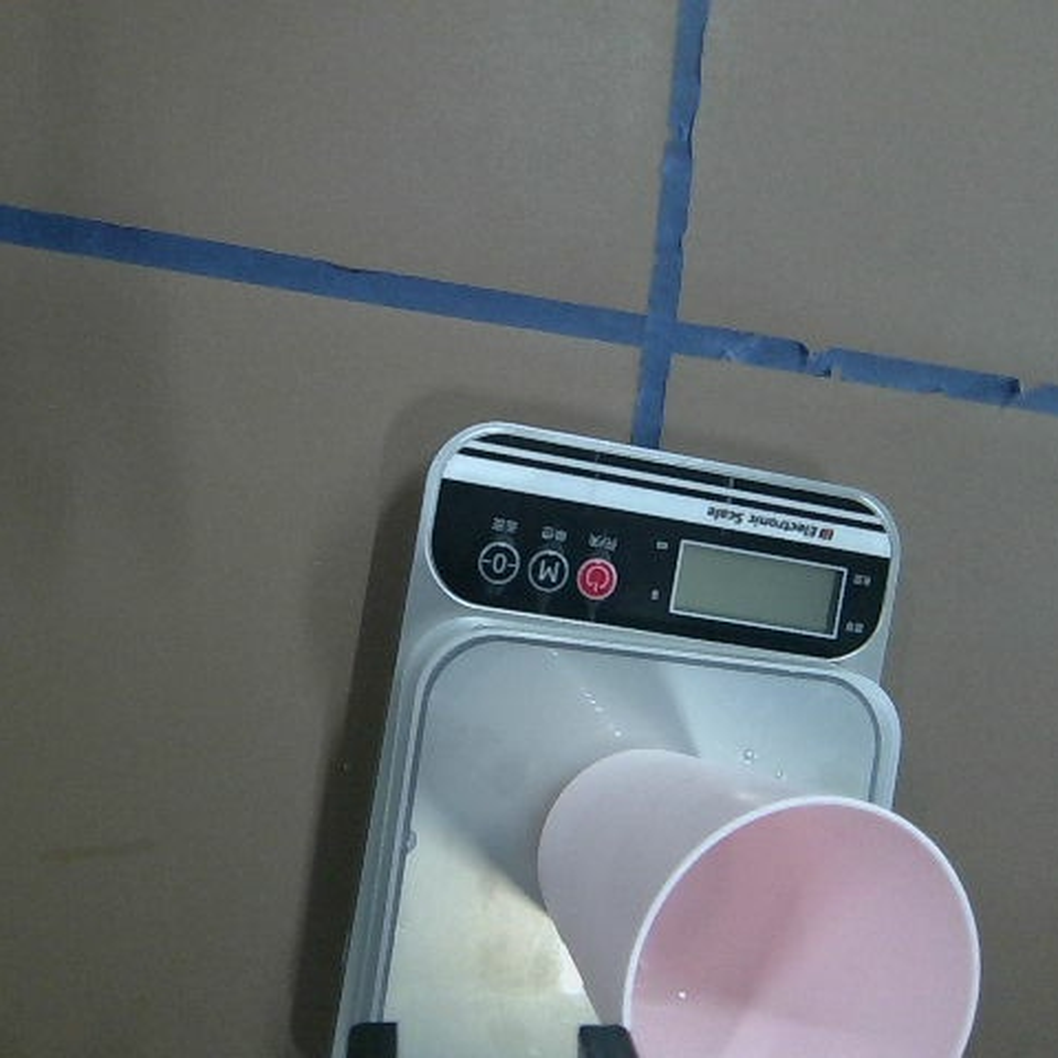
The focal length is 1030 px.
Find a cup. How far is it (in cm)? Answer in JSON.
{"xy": [739, 920], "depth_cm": 26.7}
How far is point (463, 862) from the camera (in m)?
0.275
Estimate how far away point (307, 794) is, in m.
0.299
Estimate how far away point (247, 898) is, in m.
0.297
